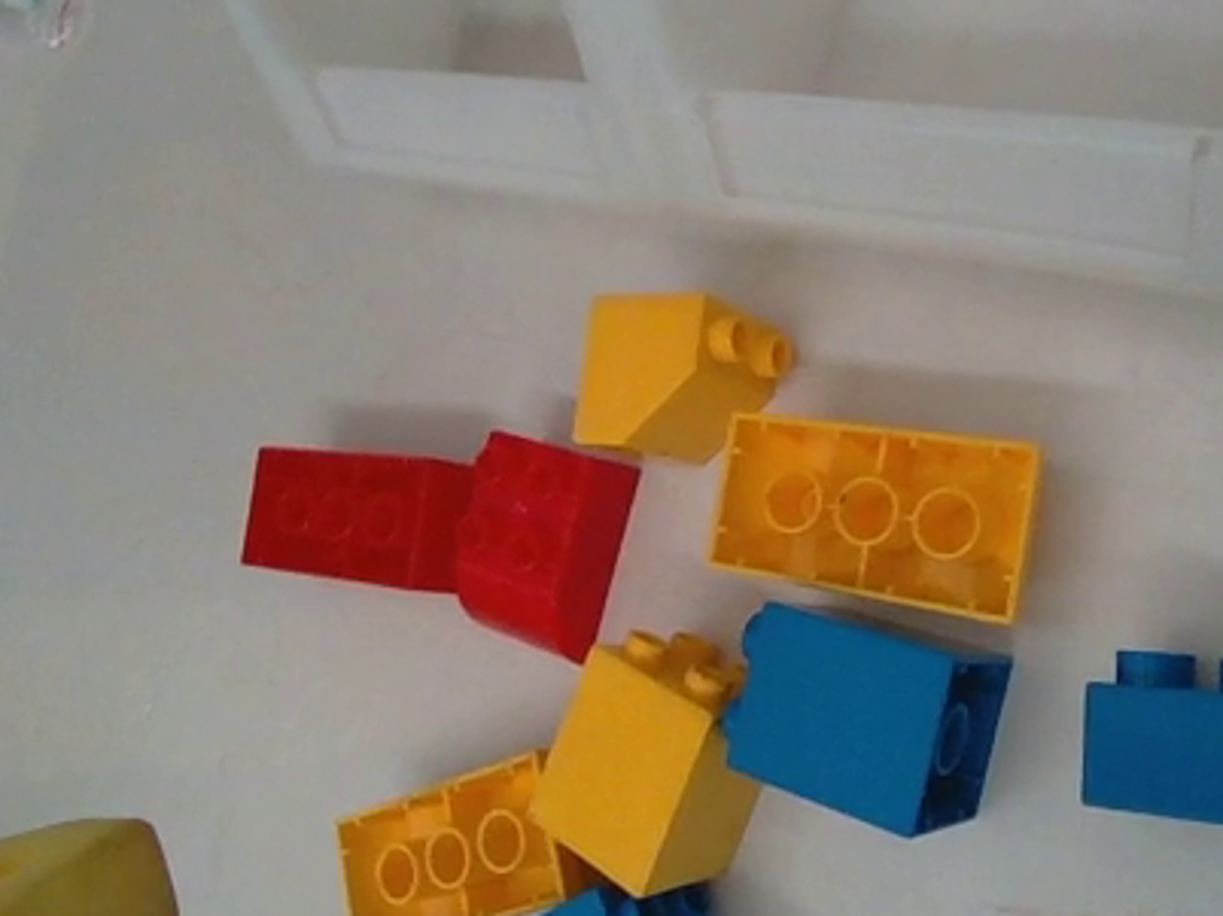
object length the blue block @ 868,722 ... 48 millimeters.
the yellow square lego @ 640,792 observed depth ... 228 millimeters.
the blue block @ 868,722 z distance from camera ... 206 millimeters.
